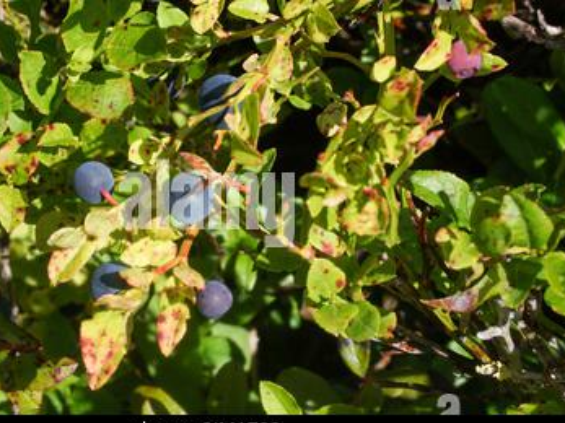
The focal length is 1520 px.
Question: In this picture, how far from the camera is the spot at column 17, row 251? A rough figure will do.
Answer: It's 320 mm away.

Question: Find the distance between the leaf with red spots at column 103, row 345 and the camera. A rough figure will do.
Answer: Somewhere near 227 mm.

Question: How far off is the spot at column 77, row 2 from whoever took this picture? A rough figure will do.
Answer: Roughly 240 mm.

Question: Estimate the distance from the camera to the spot at column 316, row 270. A rough figure will do.
Answer: Somewhere near 233 mm.

Question: From this vantage point, how far off is the ripe blueberry at column 215, row 96? A rough figure will do.
Answer: That's 237 mm.

